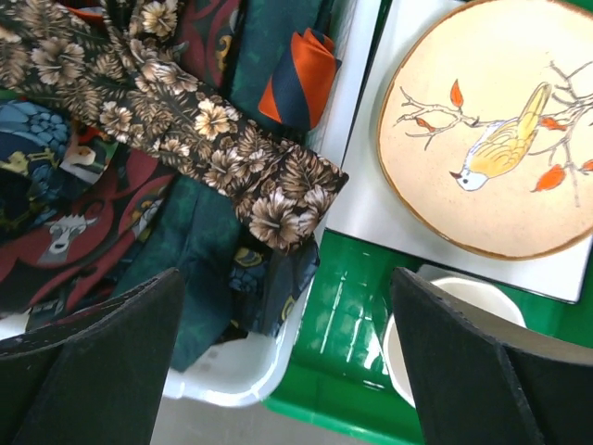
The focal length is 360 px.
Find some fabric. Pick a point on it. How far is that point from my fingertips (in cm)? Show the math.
Where the fingertips would meet: at (287, 275), depth ≈ 14.9 cm
Fabric: at (297, 92), depth ≈ 20.7 cm
Forward = object depth - fingertip depth = 20.7 - 14.9 = 5.8 cm
Right of the fingertips ≈ 0.5 cm
Down from the fingertips ≈ -9.6 cm
Distance = sqrt(forward^2 + right^2 + down^2) = sqrt(5.8^2 + 0.5^2 + (-9.6)^2) = 11.2 cm
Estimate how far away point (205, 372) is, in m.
0.240
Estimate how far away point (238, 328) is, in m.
0.273
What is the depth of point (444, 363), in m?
0.096
